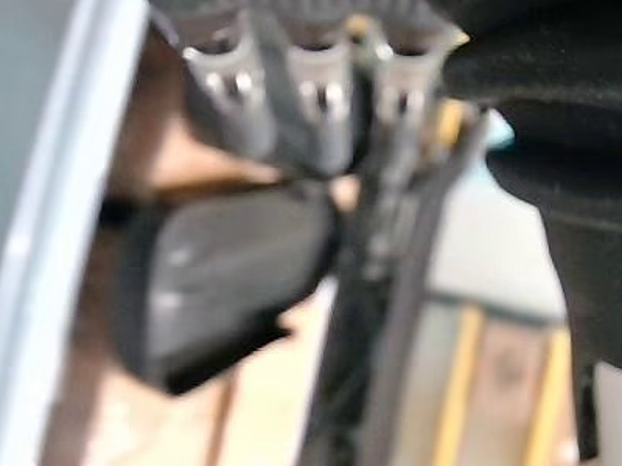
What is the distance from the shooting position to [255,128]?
0.162m

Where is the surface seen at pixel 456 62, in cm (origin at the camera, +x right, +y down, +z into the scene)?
(2.3, -2.7, 7.4)

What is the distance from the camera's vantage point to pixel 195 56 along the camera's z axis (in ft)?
0.432

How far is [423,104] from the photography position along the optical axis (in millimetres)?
147

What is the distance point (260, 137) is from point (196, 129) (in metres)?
0.162

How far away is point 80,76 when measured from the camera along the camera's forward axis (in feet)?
0.894

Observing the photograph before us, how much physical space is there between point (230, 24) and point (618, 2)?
0.087m

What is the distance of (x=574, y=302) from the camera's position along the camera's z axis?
0.082 meters

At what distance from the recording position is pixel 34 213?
0.275 meters

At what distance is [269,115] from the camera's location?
0.184 meters

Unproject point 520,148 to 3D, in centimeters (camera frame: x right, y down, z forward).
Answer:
(3.4, -1.4, 7.4)

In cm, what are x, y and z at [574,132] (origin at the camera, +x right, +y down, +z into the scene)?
(3.7, -1.4, 6.4)

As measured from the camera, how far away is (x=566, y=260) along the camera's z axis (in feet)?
0.259

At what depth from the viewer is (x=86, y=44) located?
276mm
